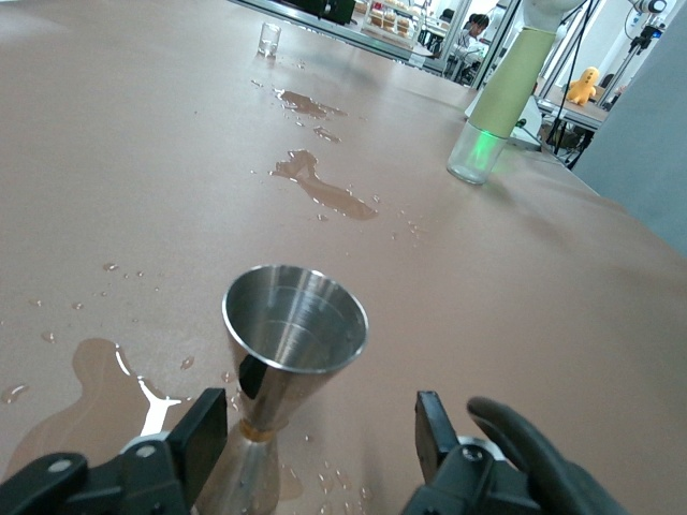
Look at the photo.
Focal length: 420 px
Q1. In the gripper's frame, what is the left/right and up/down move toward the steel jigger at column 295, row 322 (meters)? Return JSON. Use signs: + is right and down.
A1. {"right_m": -0.009, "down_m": -0.040}

